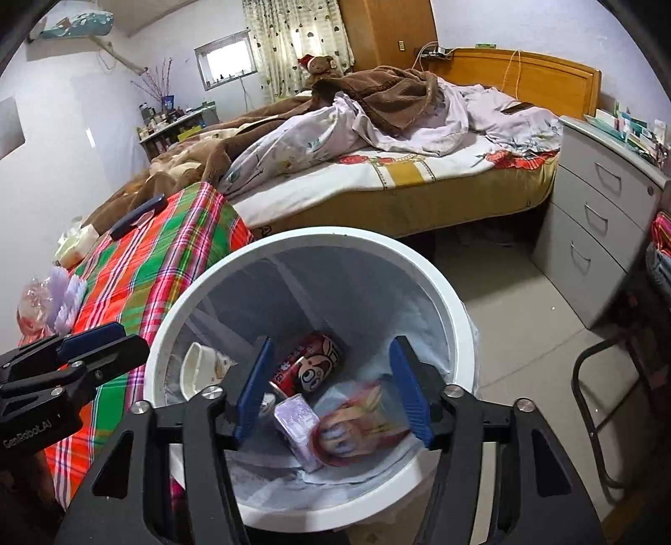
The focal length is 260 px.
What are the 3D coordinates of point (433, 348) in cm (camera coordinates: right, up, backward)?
(7.2, -4.8, -16.4)

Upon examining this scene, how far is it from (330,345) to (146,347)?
20.5 cm

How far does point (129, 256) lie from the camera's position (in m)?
0.321

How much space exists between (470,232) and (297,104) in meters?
1.138

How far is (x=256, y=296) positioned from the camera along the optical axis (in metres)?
0.259

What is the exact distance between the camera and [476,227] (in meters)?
0.937

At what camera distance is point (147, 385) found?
0.147m

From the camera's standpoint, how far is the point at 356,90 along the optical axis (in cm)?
69.7

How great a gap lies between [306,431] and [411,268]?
0.532 feet

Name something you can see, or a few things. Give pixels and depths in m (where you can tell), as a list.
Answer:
- red cartoon can (313,365): 0.270 m
- purple carton (300,428): 0.199 m
- white trash bin (440,289): 0.162 m
- plaid-covered table (168,235): 0.332 m
- blurred red cartoon packet (357,424)
- dark flat case (139,216): 0.394 m

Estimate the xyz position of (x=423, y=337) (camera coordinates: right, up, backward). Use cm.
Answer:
(7.1, -4.4, -18.0)

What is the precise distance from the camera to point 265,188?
0.632 m

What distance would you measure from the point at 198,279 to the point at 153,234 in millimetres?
222

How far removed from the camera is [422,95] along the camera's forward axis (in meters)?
0.720

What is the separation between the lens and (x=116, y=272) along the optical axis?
0.976 ft

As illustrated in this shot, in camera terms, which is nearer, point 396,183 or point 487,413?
point 487,413

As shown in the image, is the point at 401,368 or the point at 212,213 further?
the point at 212,213

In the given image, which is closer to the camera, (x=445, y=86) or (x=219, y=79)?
(x=445, y=86)
